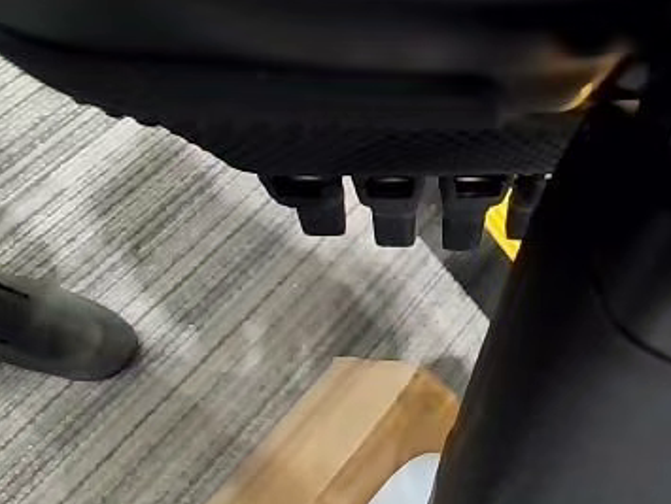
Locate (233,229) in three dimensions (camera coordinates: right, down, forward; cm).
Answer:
(-9.7, -1.9, 59.2)

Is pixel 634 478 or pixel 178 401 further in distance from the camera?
pixel 178 401

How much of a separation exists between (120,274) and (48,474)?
0.598 feet

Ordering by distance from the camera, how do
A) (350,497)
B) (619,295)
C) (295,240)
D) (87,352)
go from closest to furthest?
(619,295)
(350,497)
(87,352)
(295,240)

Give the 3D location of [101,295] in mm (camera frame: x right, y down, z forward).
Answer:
(-208, 42, 565)

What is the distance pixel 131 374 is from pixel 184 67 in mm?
539

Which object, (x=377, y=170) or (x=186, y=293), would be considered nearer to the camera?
(x=377, y=170)

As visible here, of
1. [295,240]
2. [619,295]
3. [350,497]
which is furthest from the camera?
[295,240]

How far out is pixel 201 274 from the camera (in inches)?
22.90

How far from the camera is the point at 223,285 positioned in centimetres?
58.4

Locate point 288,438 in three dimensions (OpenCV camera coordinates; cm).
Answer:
(-4.1, 17.1, 52.3)

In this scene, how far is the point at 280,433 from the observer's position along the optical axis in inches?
21.46

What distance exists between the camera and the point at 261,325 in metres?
0.58

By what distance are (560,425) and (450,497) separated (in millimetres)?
20

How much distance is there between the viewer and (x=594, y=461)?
5.7cm

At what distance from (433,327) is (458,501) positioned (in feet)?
1.86

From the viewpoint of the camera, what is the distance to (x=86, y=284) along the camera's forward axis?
56.5 cm

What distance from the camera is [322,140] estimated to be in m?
0.09

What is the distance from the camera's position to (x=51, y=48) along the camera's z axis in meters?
0.07

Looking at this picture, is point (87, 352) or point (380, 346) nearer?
point (87, 352)

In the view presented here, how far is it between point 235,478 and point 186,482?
0.04 meters

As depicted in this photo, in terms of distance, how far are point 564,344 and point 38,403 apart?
1.884 feet

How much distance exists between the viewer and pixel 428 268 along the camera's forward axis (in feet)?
2.07
